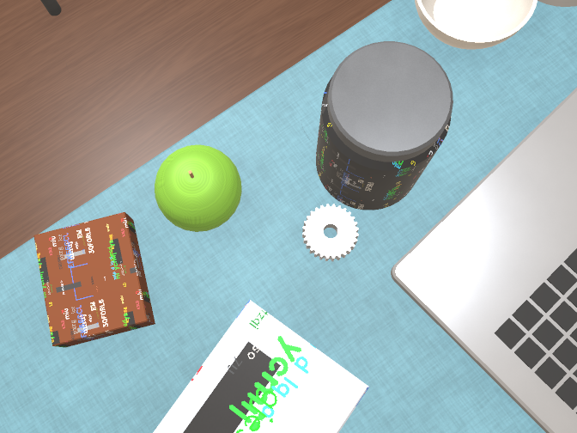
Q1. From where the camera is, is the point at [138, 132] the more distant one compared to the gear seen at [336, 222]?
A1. yes

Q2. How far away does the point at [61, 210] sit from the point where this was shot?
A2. 124 centimetres

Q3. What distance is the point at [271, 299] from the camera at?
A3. 48 centimetres

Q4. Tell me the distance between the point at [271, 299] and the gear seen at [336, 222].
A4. 8 centimetres

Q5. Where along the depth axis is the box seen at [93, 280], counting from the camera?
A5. 46 centimetres

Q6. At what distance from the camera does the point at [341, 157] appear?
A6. 41 centimetres

